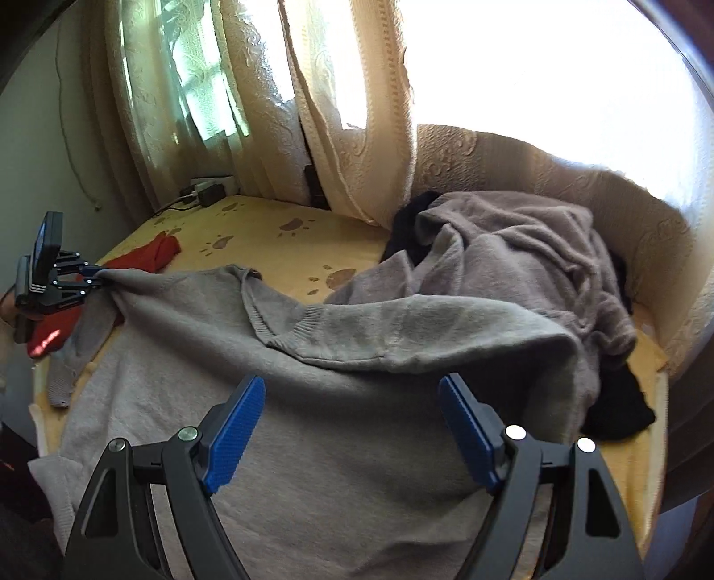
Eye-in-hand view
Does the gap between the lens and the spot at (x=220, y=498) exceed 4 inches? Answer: yes
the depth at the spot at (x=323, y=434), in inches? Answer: about 8 inches
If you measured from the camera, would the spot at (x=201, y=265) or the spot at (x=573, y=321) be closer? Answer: the spot at (x=573, y=321)
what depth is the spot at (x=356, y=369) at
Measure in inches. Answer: about 8 inches
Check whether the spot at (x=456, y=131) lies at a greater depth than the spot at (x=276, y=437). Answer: yes
